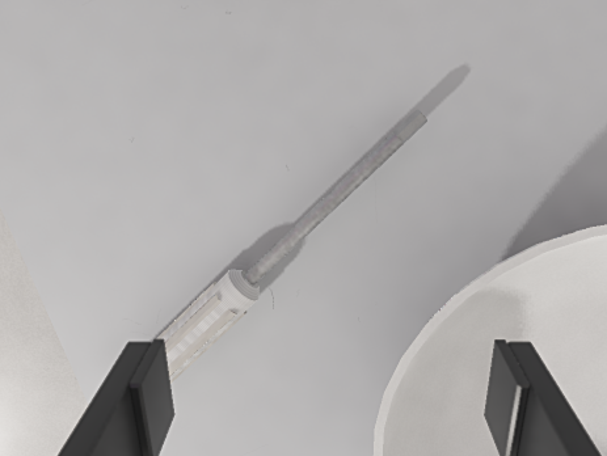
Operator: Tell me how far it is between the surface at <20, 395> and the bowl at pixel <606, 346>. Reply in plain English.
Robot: Taking depth into account, the surface at <20, 395> and the bowl at pixel <606, 346> are 22.3 cm apart.
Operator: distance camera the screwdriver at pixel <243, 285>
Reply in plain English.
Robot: Relative to the camera, the screwdriver at pixel <243, 285> sits at a depth of 18.0 cm.
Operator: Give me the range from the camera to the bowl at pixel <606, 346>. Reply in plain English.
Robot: The distance between the lens and the bowl at pixel <606, 346> is 19.4 cm.
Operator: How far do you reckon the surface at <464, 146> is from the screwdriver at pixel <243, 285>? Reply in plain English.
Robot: The screwdriver at pixel <243, 285> lies at a distance from the surface at <464, 146> of about 8.6 cm.
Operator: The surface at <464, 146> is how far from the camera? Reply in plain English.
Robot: The camera's distance to the surface at <464, 146> comes out to 17.5 cm.
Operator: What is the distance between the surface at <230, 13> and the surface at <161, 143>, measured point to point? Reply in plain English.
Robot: The vector from the surface at <230, 13> to the surface at <161, 143> has a length of 4.5 cm.
